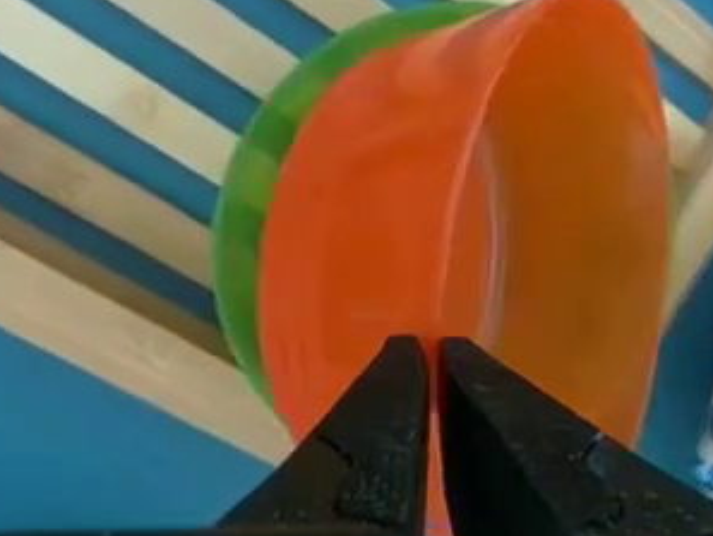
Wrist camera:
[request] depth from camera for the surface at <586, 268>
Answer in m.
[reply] Its depth is about 0.17 metres.
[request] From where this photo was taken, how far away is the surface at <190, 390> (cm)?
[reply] The depth is 22 centimetres.
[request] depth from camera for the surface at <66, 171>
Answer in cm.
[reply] It's 22 centimetres away.
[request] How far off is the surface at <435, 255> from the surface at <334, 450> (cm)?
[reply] The distance is about 4 centimetres.
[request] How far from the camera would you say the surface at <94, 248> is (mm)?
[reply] It's roughly 221 millimetres from the lens.
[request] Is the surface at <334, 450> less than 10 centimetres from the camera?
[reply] Yes
